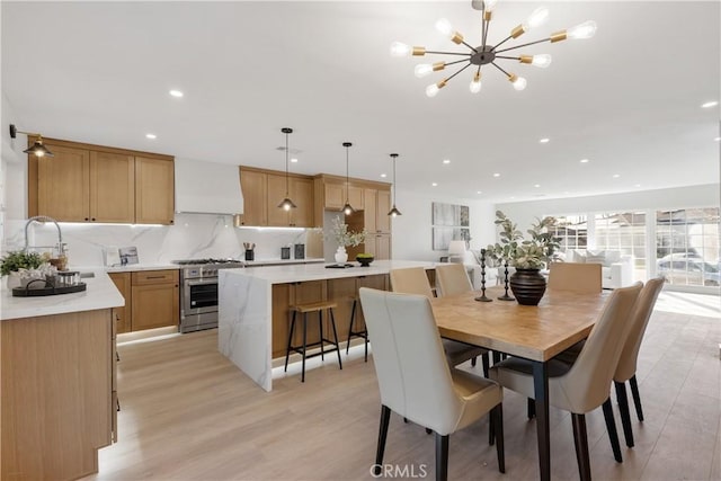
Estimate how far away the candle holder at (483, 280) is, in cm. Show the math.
Edge pixels: (485, 248), (479, 302)
Real size: about 39.7 cm
Size in the image = sqrt((485 - 479)^2 + (302 - 248)^2) = 54 px
Focal length: about 330 px
Distance from the camera = focal length * real size / size in the image = 330 * 39.7 / 54 = 242.6 cm
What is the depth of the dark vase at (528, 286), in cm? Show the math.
Edge pixels: (528, 268), (528, 305)
Real size: about 25.6 cm
Size in the image = 305 - 268 = 37 px
Distance from the camera = focal length * real size / size in the image = 330 * 25.6 / 37 = 228.3 cm
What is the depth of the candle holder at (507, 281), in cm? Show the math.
Edge pixels: (505, 261), (512, 301)
Real size: about 30.9 cm
Size in the image = sqrt((512 - 505)^2 + (301 - 261)^2) = 41 px
Distance from the camera = focal length * real size / size in the image = 330 * 30.9 / 41 = 248.7 cm
